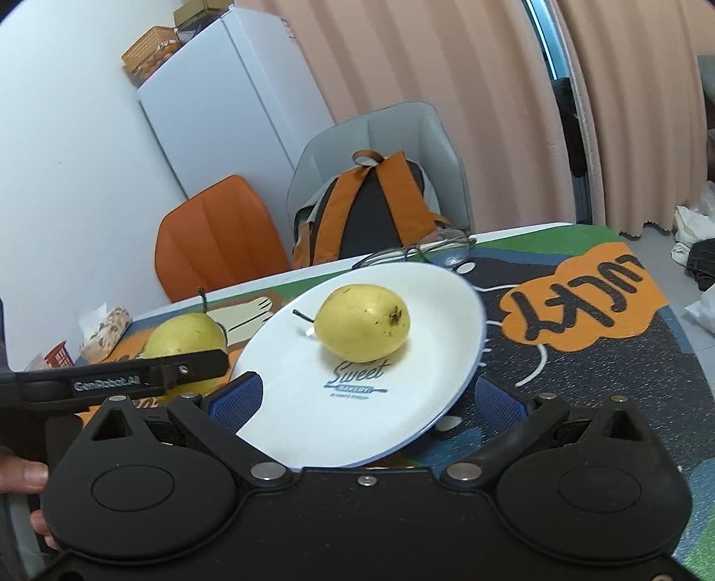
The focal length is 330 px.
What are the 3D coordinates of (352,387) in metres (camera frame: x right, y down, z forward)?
(-0.011, 0.071, 0.249)

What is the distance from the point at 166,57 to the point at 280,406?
1294 mm

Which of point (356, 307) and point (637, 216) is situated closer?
point (356, 307)

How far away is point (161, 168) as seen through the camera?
41.51 inches

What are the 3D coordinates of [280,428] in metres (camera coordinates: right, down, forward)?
(-0.063, 0.097, 0.223)

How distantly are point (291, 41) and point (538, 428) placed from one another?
149.6 centimetres

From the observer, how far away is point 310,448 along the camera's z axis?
203 mm

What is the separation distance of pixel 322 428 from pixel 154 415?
161mm

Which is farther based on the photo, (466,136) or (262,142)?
(466,136)

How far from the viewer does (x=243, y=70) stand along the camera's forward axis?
2.727ft

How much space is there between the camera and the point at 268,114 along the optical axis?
918 millimetres

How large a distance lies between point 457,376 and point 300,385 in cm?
14.0

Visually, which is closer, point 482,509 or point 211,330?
point 482,509

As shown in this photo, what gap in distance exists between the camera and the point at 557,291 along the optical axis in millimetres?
251

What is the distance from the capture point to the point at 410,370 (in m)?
0.24

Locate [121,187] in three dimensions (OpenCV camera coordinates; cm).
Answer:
(-86.3, -37.9, 88.9)

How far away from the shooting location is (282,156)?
99.5 centimetres

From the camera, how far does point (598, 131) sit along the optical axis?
3.353 ft

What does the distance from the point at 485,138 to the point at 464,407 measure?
51.27 inches

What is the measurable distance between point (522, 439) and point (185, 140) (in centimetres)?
131.7

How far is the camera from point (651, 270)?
106.4cm

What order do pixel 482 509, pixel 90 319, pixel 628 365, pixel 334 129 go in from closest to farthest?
1. pixel 482 509
2. pixel 628 365
3. pixel 90 319
4. pixel 334 129

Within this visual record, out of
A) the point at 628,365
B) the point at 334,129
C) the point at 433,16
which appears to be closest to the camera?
the point at 628,365
